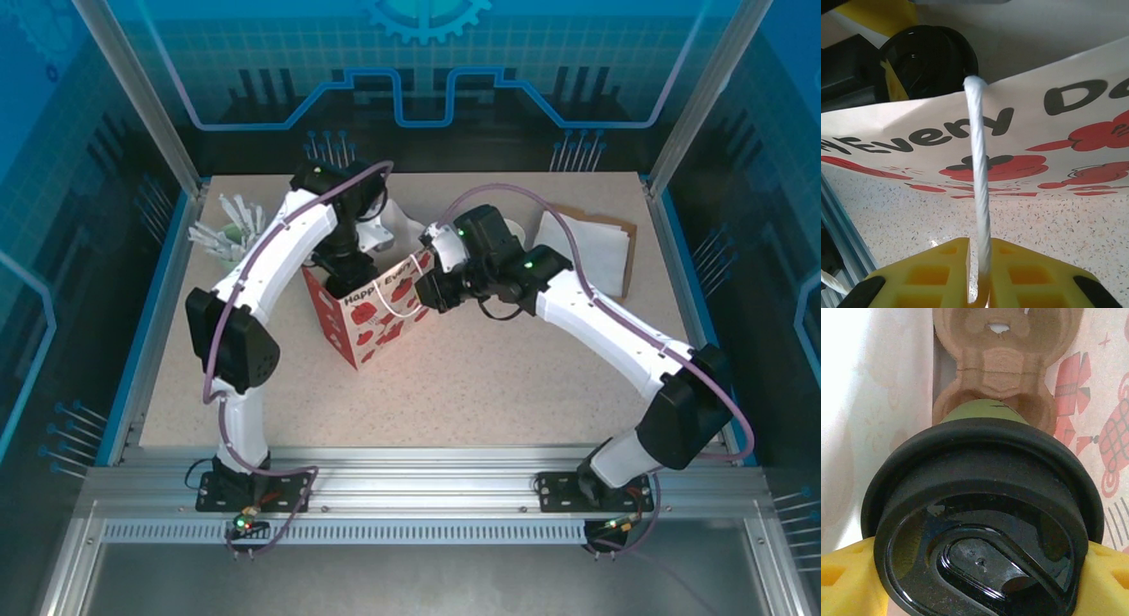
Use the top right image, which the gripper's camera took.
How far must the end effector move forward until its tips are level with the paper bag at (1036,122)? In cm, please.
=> 1.0 centimeters
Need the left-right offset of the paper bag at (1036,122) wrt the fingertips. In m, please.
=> 0.019 meters to the right
